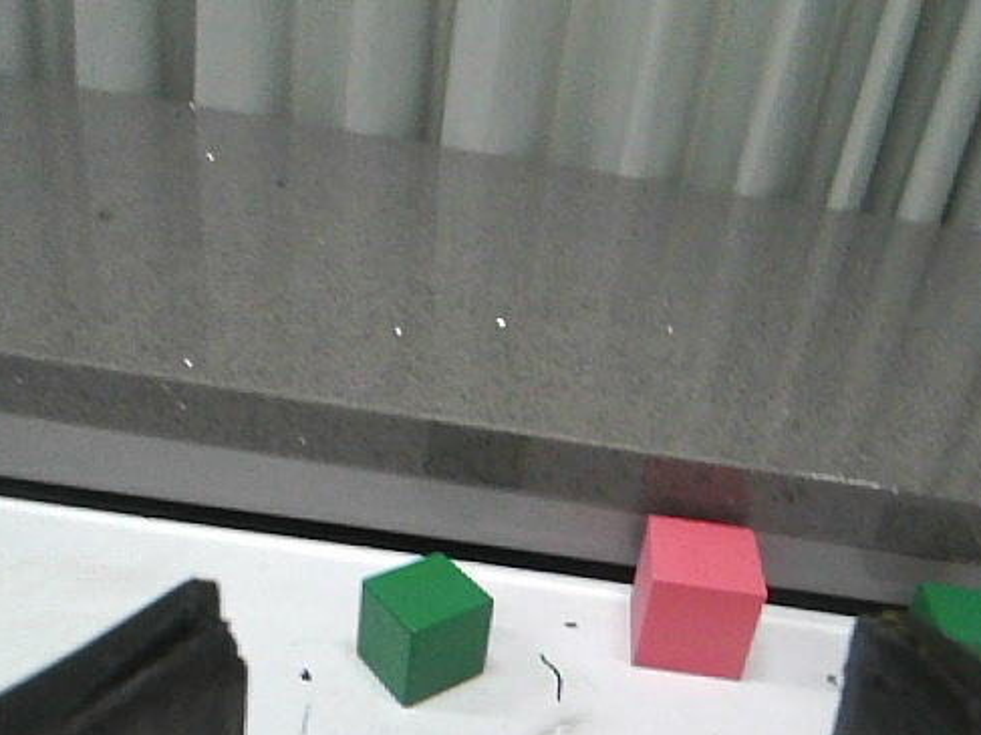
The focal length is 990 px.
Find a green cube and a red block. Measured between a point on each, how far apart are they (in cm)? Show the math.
Green cube: pixel (424, 615), depth: about 47.1 cm
Red block: pixel (702, 582), depth: about 50.6 cm
Gap in the image plane: about 13.8 cm
Depth gap = 50.6 - 47.1 = 3.5 cm
Total distance = sqrt(gap in the image plane^2 + depth gap^2) = sqrt(13.8^2 + 3.5^2) = 14.2 cm
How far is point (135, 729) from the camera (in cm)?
8.6
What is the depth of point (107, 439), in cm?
56.8
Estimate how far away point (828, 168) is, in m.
1.136
